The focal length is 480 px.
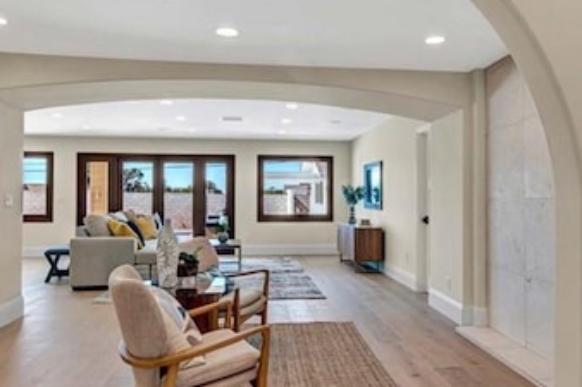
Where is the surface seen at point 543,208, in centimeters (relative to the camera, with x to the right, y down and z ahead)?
(198, 12, 373)

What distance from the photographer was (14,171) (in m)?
4.94

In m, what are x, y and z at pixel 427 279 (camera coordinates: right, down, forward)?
(1.82, 1.15, 6.31)

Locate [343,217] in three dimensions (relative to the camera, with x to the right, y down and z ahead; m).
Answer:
(1.17, 0.54, 10.57)

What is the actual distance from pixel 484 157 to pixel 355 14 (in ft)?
7.18

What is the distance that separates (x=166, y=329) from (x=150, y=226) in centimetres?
612

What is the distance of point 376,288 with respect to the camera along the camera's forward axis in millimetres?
6672

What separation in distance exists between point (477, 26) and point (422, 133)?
10.1ft

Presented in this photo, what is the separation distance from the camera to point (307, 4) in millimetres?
3151

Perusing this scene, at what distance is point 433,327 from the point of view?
15.3ft

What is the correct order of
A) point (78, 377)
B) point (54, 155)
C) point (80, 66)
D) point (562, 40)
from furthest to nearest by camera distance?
1. point (54, 155)
2. point (80, 66)
3. point (78, 377)
4. point (562, 40)

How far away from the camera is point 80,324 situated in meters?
4.78

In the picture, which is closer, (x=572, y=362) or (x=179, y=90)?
(x=572, y=362)

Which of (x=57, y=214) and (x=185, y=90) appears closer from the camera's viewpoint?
(x=185, y=90)

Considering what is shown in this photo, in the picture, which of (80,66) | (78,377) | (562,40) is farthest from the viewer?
(80,66)

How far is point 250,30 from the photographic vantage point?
11.8 feet

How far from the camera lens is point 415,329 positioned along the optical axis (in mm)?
4589

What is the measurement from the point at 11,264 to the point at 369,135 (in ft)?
20.3

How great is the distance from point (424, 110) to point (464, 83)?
530 mm

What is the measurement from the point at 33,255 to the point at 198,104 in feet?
18.4

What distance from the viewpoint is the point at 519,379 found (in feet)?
11.0

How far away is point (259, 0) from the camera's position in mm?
3104

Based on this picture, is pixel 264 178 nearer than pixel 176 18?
No
